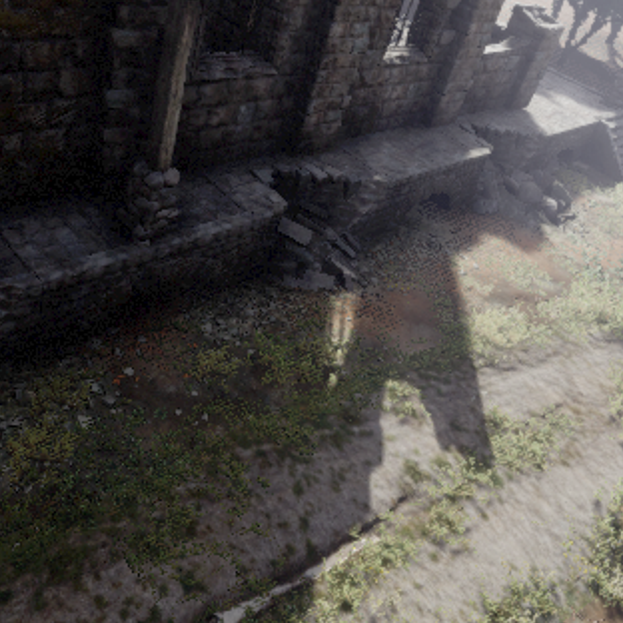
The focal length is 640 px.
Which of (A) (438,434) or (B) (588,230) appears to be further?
(B) (588,230)

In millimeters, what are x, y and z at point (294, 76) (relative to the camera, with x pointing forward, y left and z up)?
(12413, 353, 4814)

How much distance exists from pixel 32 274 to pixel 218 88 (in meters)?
4.83

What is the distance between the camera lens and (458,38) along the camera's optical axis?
51.2ft

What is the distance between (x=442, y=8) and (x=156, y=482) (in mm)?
12354

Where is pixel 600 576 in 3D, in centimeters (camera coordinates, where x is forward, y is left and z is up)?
(951, -392, -349)

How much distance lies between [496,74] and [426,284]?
28.4ft

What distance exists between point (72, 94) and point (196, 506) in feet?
20.1

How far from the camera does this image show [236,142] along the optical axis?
493 inches

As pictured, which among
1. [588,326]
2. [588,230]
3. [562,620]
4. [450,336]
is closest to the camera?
[562,620]

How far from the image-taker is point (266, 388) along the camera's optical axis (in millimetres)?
10365

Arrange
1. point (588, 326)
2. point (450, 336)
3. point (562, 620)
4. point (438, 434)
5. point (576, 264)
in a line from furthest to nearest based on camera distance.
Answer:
1. point (576, 264)
2. point (588, 326)
3. point (450, 336)
4. point (438, 434)
5. point (562, 620)

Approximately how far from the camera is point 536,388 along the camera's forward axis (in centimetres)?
1225

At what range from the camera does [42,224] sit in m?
9.75

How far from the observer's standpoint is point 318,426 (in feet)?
32.8

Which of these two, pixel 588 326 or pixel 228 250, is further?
pixel 588 326

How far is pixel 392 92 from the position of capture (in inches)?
602

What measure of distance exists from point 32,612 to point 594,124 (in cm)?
2145

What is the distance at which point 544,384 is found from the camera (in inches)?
489

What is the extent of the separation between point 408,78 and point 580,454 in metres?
9.39

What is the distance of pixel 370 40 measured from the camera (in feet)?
43.9

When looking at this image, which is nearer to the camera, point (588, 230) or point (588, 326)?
point (588, 326)

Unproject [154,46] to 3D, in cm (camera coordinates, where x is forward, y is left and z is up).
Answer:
(928, 243, 410)
